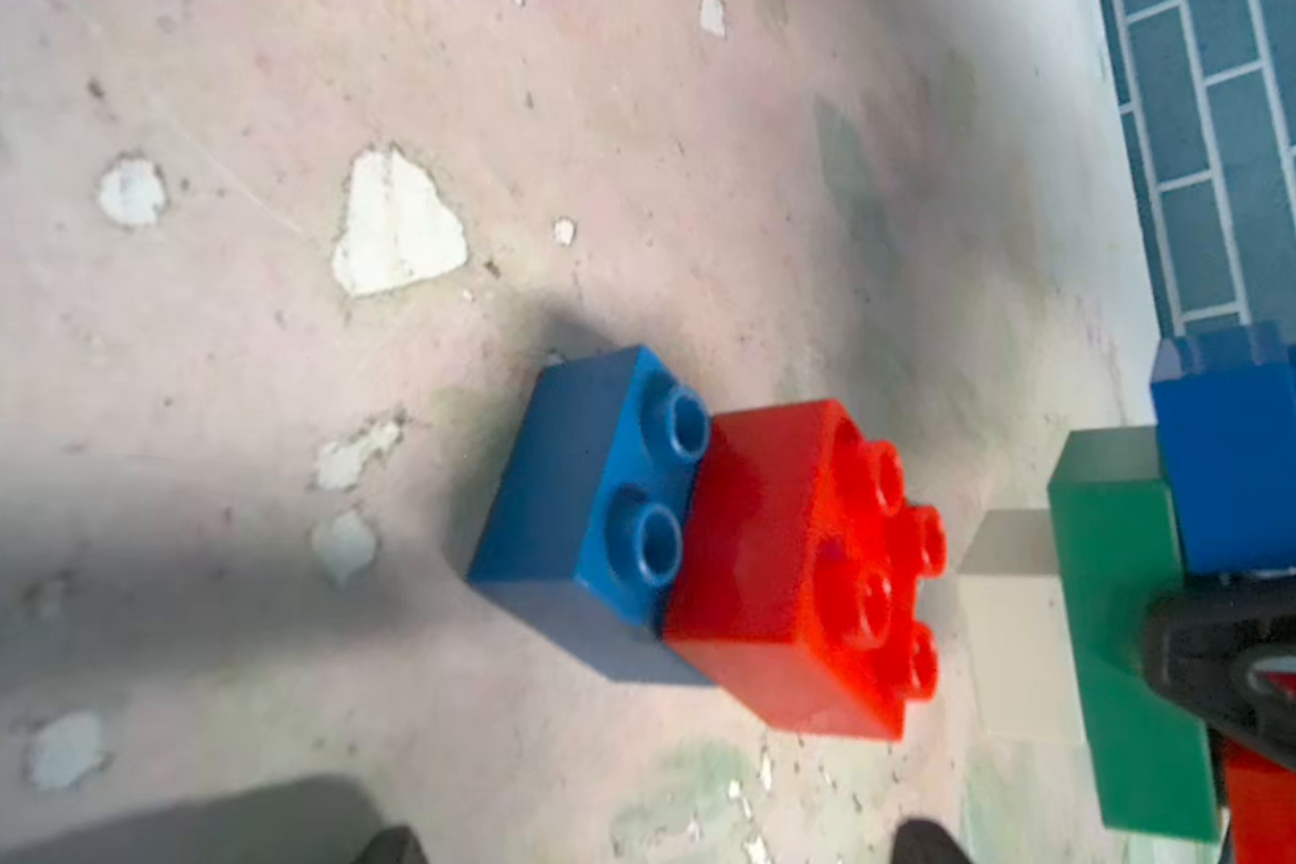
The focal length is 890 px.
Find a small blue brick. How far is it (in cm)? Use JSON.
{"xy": [582, 541], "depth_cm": 10.2}
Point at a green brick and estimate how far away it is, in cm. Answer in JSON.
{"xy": [1111, 508], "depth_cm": 15.5}
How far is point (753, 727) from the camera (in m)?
0.153
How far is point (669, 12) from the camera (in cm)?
16.7
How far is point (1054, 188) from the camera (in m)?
0.408
